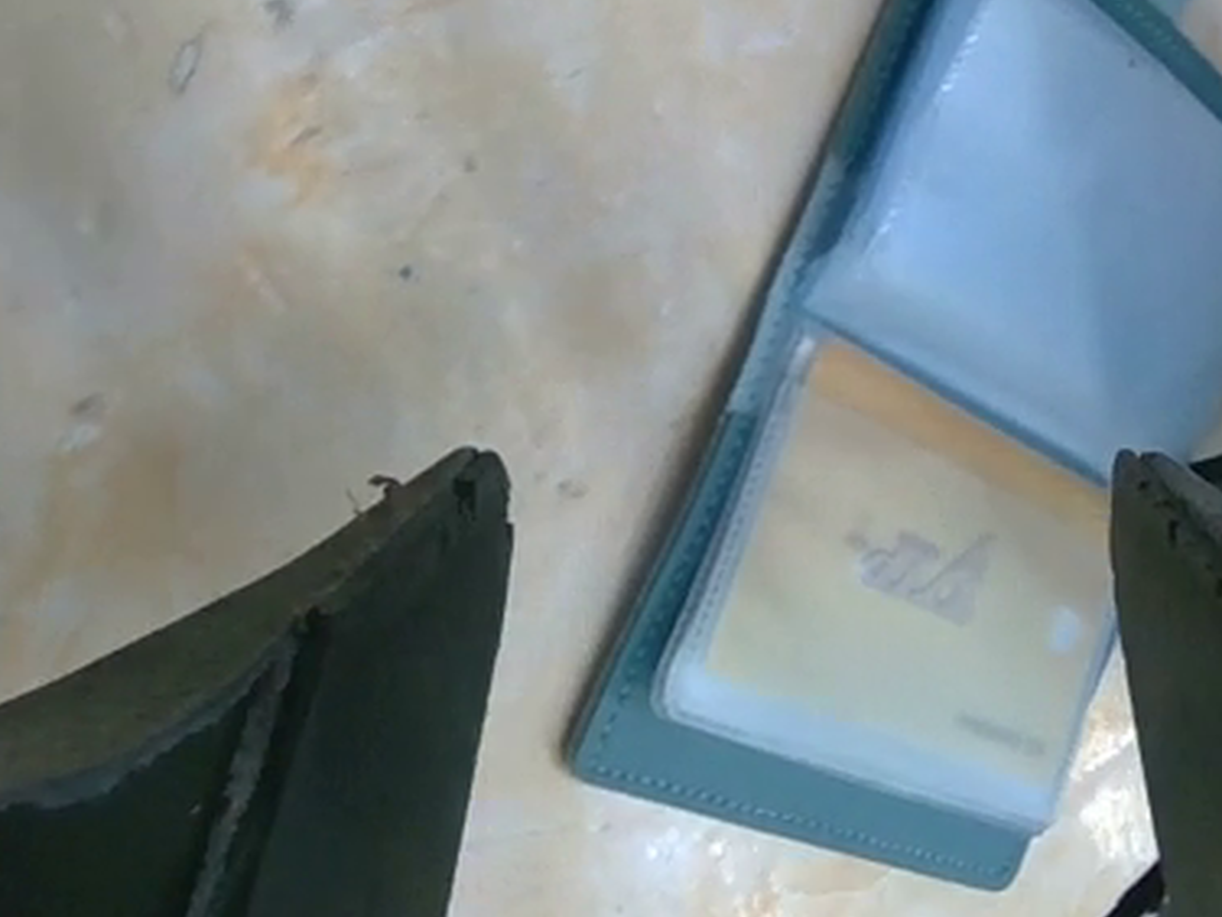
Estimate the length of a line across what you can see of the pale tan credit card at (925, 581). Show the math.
Real size ~ 5.6 cm
Endpoints: (859, 748), (987, 428)
Size in pixels = sqrt((987 - 859)**2 + (748 - 428)**2) = 345 px
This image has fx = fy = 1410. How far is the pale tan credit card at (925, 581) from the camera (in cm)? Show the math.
Distance = focal length * real size / size in pixels = 1410 * 5.6 / 345 = 22.9 cm
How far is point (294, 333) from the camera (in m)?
0.174
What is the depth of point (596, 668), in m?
0.205
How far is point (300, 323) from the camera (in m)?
0.174
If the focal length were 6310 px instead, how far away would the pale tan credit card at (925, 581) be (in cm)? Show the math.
Distance = focal length * real size / size in pixels = 6310 * 5.6 / 345 = 102.4 cm
